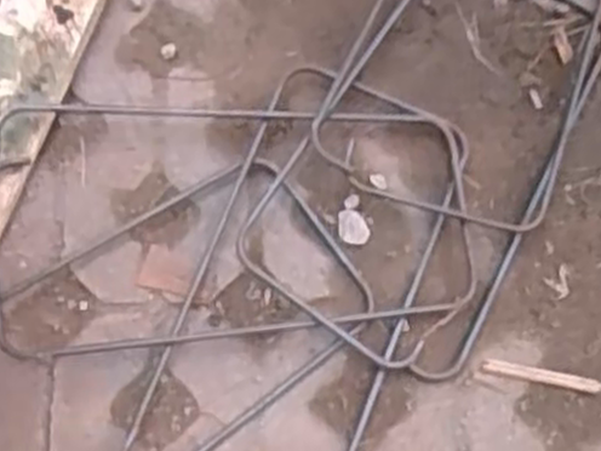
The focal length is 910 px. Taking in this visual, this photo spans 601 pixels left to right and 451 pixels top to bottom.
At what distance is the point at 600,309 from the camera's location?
0.681 metres

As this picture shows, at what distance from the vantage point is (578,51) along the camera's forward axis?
2.478 feet

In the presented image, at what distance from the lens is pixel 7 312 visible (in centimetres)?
67.7

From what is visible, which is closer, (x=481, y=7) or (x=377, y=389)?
(x=377, y=389)

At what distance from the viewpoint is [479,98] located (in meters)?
0.749

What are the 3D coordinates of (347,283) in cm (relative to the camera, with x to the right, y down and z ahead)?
(3.6, 4.4, 68.6)

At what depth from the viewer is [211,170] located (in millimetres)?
718

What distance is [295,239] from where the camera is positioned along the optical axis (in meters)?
0.695

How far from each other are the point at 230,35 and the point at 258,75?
0.044 m

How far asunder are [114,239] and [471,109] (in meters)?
0.303

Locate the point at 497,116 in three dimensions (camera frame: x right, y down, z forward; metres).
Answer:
(0.159, -0.086, 0.744)

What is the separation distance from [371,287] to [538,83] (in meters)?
0.223

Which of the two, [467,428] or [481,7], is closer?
[467,428]

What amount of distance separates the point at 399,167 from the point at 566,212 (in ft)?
0.440

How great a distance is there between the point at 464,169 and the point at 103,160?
28.3 centimetres

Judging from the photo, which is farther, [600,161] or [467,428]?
[600,161]

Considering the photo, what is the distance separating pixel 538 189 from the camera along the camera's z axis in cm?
71.1

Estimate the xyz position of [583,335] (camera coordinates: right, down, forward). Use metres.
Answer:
(0.213, 0.083, 0.675)

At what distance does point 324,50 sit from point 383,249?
0.180 metres

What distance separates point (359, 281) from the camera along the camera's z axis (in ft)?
2.248

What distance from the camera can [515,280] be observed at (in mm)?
686
